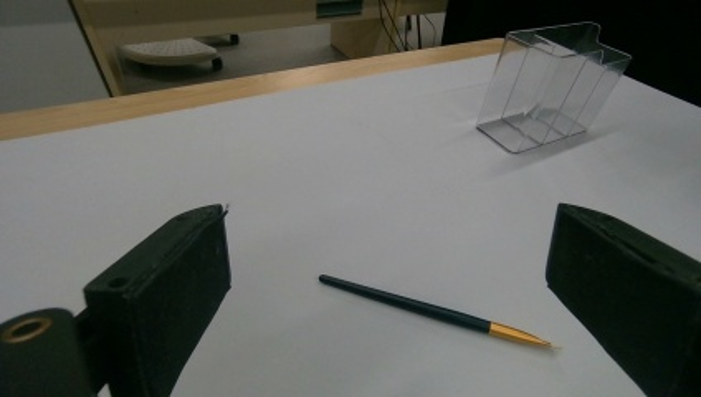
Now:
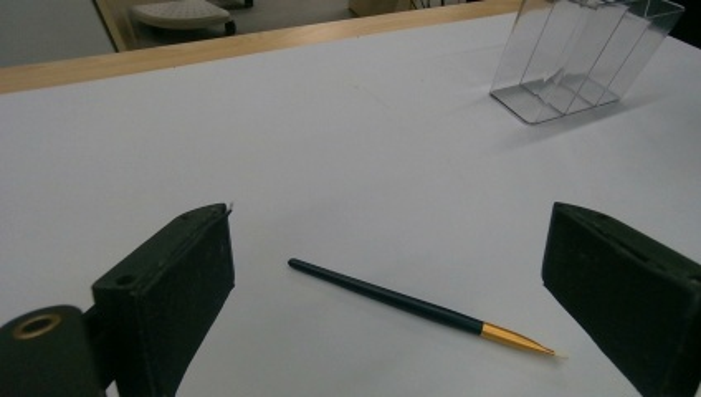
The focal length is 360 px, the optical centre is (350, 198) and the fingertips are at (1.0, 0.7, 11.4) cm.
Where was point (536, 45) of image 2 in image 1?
[514, 85]
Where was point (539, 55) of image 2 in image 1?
[517, 93]
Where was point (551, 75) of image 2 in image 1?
[529, 110]
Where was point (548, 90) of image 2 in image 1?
[526, 123]
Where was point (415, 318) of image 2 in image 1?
[427, 320]
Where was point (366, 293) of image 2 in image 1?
[378, 299]
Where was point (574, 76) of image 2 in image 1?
[548, 111]
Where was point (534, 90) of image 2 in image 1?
[515, 123]
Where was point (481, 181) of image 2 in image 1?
[476, 202]
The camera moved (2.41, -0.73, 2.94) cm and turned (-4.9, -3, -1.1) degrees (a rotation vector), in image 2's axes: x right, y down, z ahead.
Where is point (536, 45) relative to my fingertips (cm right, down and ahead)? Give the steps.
In image 1: (514, 85)
Lens distortion: small
With the camera's turn undone = (514, 85) rotated by (4.9, 3, 1.1) degrees = (546, 50)
Disparity in x = 546 - 536 = 10 px
Pixels from centre = 546 - 350 = 196 px
Depth = (focal length × move right - pixels from centre × move ahead) / disparity = (360 × 2.41 - 196 × 2.94) / 10 = (867.6 - 576.24) / 10 = 291.36 / 10 = 29.1 cm
Right of the camera ≈ 15.1 cm
Down from the camera ≈ -12.6 cm
Offset = (right, down, depth) - fingertips = (15.1, -12.6, 29.1) - (1.0, 0.7, 11.4) = (14.1, -13.3, 17.7) cm
Between the fingers? no
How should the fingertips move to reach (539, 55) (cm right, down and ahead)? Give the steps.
In image 1: (517, 93)
Lens distortion: small
With the camera's turn undone = (517, 93) rotated by (4.9, 3, 1.1) degrees = (548, 59)
Disparity in x = 548 - 539 = 9 px, too small to triangulate
Estimated depth ≈ 28.5 cm
Right of the camera ≈ 15.1 cm
Down from the camera ≈ -11.5 cm
Offset = (right, down, depth) - fingertips = (15.1, -11.5, 28.5) - (1.0, 0.7, 11.4) = (14.1, -12.2, 17.1) cm
Between the fingers? no
